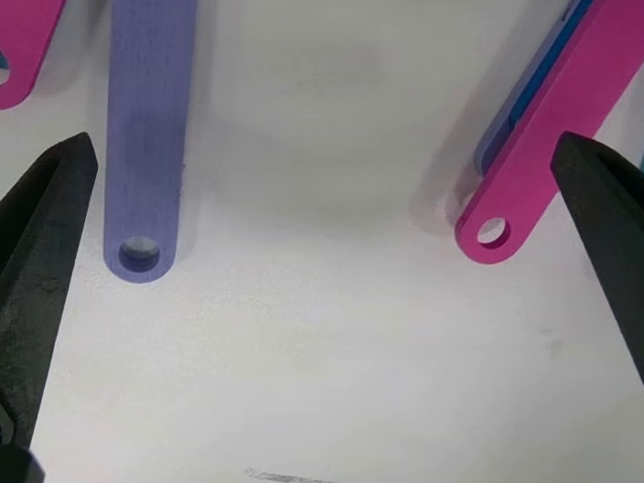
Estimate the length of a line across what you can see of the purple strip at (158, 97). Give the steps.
Physical size ≈ 1.8 cm
Edges: (108, 94), (189, 99)
Apparent size = √((189 − 108)² + (99 − 94)²) = 81 px
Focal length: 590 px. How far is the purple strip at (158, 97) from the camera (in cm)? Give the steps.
Distance from the camera = focal length × physical size ÷ apparent size = 590 × 1.8 ÷ 81 = 13.1 cm
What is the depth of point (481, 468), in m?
0.208
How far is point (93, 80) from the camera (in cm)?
13.6
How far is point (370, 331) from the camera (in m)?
0.176
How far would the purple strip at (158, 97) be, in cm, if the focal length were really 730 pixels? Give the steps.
Distance from the camera = focal length × physical size ÷ apparent size = 730 × 1.8 ÷ 81 = 16.2 cm
